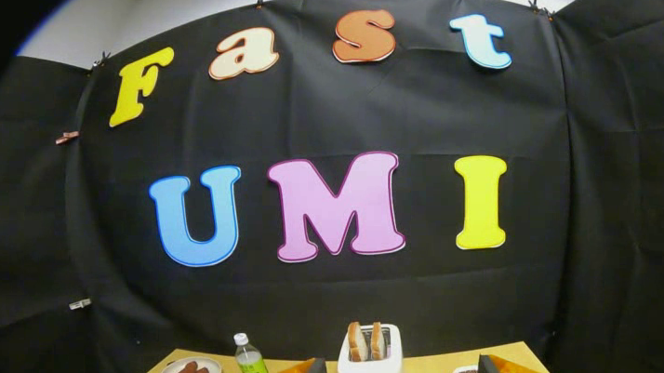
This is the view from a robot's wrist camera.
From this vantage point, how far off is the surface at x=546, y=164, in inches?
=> 30.3 in.
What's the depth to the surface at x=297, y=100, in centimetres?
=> 85.7 cm.
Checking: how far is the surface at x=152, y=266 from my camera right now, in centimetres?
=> 86.7 cm.
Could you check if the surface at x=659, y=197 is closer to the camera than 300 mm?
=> No.
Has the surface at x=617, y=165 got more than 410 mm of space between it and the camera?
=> Yes.
